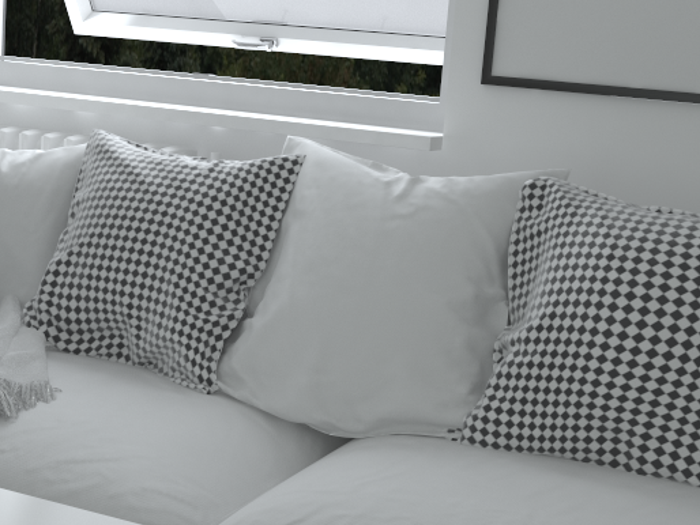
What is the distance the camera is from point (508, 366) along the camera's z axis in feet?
6.37

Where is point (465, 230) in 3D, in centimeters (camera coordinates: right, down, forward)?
(20, -6, 211)

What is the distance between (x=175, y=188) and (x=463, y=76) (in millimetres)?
662

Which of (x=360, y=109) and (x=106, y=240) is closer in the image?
(x=106, y=240)

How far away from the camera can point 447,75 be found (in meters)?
2.70

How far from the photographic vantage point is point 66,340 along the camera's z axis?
2.35m

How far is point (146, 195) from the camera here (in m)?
2.34

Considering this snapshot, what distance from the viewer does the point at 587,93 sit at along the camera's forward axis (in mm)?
2426

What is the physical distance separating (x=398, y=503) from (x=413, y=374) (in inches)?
13.9

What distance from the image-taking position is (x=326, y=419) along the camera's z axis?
206 centimetres

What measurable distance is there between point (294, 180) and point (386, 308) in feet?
1.33

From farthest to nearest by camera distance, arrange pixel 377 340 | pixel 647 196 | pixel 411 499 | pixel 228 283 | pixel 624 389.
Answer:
pixel 647 196, pixel 228 283, pixel 377 340, pixel 624 389, pixel 411 499

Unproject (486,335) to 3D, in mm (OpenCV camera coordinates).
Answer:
(235, 125, 2061)

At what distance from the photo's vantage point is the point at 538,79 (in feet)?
8.09

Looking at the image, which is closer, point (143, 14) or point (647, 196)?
point (647, 196)

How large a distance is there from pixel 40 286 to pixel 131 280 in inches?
8.5

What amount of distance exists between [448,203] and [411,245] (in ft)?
0.36

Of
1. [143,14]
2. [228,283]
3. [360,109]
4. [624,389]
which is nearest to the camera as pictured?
[624,389]

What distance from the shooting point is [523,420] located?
1.92 m

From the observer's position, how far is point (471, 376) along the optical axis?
2.02 metres

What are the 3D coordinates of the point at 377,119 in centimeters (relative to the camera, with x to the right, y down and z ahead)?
(6, -33, 278)

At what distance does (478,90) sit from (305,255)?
61 centimetres

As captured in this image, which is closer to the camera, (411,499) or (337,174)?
(411,499)
